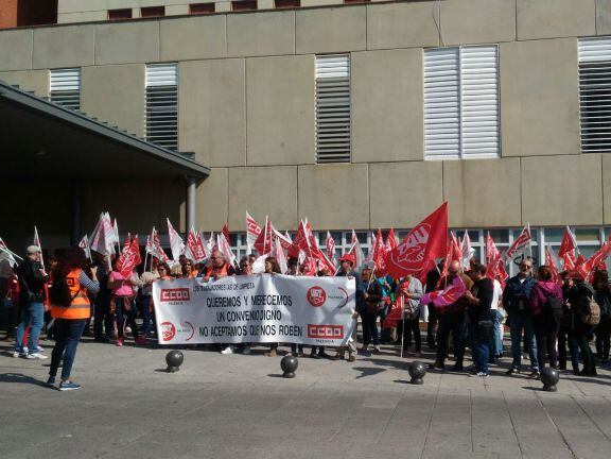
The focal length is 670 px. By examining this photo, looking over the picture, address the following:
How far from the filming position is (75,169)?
67.2ft

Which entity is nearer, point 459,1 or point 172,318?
point 172,318

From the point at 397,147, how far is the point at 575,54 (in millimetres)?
5930

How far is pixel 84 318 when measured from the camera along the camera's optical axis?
9.29 meters

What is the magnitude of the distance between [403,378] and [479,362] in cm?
136

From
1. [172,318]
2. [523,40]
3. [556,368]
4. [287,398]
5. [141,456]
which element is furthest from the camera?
[523,40]

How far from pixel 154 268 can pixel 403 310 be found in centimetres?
970

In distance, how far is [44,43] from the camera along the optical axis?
23296mm

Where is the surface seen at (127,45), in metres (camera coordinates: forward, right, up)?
(22.75, -5.94, 6.16)

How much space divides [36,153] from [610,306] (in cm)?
1439

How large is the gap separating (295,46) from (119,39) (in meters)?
6.08

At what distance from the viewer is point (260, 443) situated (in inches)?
264

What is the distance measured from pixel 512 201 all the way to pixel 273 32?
30.6ft

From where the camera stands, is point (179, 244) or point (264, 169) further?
point (264, 169)

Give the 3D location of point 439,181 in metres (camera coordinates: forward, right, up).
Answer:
(20.17, 4.08, 1.47)

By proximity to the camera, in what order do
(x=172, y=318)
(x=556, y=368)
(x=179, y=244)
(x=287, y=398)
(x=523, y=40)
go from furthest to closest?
(x=523, y=40) > (x=179, y=244) > (x=172, y=318) > (x=556, y=368) > (x=287, y=398)

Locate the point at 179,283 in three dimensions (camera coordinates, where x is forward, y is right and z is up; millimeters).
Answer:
(13628, -2525, -1079)

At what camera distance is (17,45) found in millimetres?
23471

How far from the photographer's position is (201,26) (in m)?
22.2

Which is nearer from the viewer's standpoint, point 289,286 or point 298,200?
point 289,286

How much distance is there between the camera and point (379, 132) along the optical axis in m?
20.7

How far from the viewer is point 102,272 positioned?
576 inches

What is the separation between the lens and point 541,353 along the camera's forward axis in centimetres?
1080
